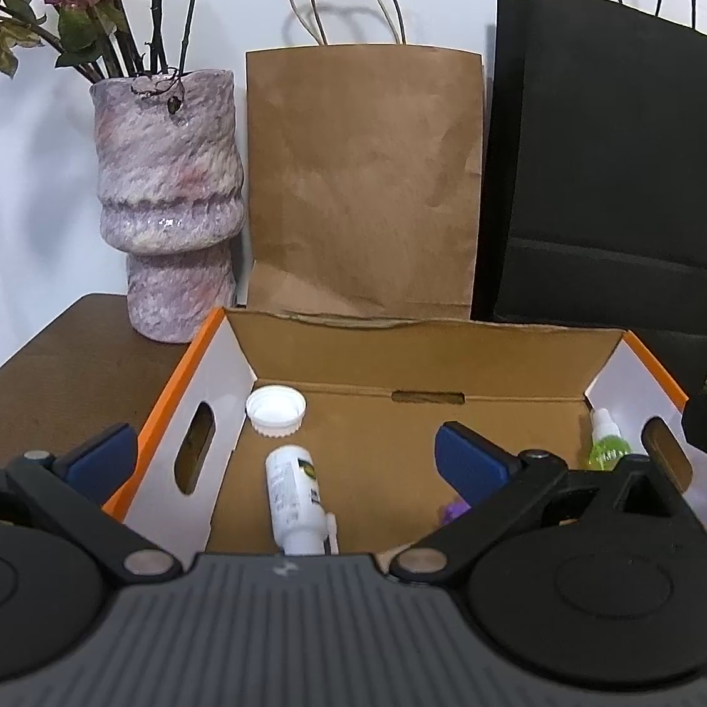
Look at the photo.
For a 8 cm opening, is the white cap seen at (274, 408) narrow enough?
yes
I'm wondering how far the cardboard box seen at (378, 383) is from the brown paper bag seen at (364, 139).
19.9 cm
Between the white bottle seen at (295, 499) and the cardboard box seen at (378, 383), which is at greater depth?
the cardboard box
